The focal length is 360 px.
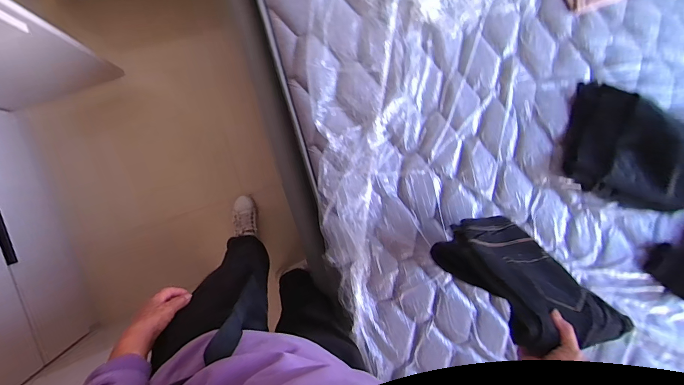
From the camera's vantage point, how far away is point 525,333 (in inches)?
19.07

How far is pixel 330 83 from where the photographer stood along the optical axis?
2.412ft

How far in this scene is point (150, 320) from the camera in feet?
1.577

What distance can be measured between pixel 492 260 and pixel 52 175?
54.07 inches

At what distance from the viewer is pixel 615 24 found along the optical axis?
2.868ft

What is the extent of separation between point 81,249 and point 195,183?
1.447ft

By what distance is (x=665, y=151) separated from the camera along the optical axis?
76.7cm

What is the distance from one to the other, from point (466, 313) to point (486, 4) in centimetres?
68.8

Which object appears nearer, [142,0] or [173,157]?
[142,0]

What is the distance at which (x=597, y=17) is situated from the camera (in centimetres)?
85.2

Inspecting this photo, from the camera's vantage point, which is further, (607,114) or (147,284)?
(147,284)

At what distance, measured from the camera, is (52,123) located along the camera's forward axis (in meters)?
1.196

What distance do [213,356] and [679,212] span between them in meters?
1.079

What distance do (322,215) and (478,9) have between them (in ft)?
1.834

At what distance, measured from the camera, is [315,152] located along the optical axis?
0.747 meters

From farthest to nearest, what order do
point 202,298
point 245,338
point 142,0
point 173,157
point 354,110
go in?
point 173,157 > point 142,0 > point 354,110 > point 202,298 > point 245,338

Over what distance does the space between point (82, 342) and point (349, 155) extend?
1.044 metres

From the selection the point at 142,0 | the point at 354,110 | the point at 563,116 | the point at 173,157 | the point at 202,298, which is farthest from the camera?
the point at 173,157

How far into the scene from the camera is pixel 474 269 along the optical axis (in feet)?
1.903

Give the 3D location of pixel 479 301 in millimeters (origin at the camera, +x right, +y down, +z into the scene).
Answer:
(313, 248, 809)

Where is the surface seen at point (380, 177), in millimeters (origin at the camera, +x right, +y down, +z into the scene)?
(81, -31, 749)

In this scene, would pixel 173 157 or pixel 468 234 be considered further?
pixel 173 157

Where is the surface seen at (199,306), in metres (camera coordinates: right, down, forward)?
(-0.241, 0.192, 0.599)
